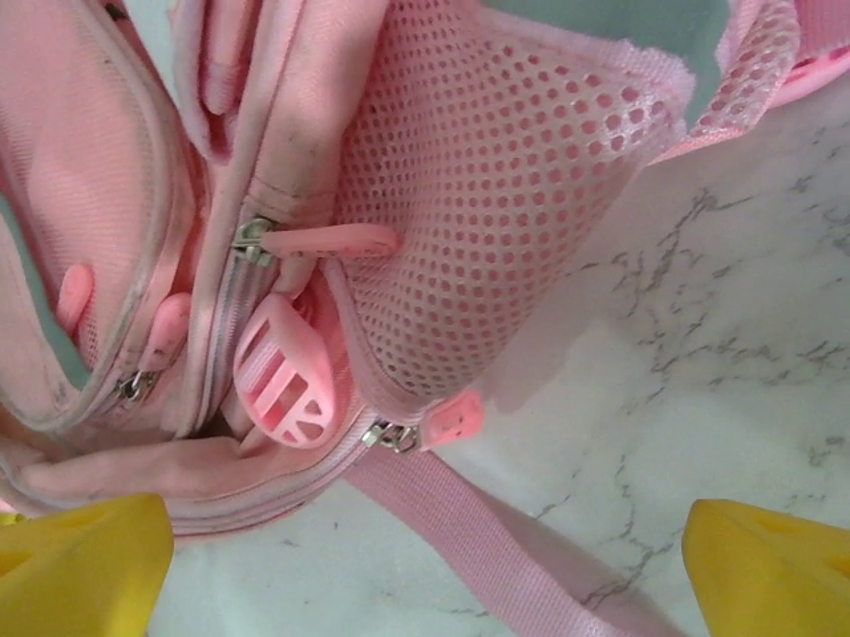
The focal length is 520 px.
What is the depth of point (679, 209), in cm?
13.0
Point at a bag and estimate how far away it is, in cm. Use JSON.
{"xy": [287, 215], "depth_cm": 12.1}
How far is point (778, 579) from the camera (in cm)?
7.0
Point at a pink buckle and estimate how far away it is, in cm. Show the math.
Position in the image: (282, 365)
Edge pixels: (273, 293), (292, 446)
Apparent size = √((292 − 273)² + (446 − 293)²) = 154 px
Real size ≈ 3.8 cm
Distance from the camera = focal length × real size / apparent size = 520 × 3.8 / 154 = 12.8 cm
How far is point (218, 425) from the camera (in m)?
0.173
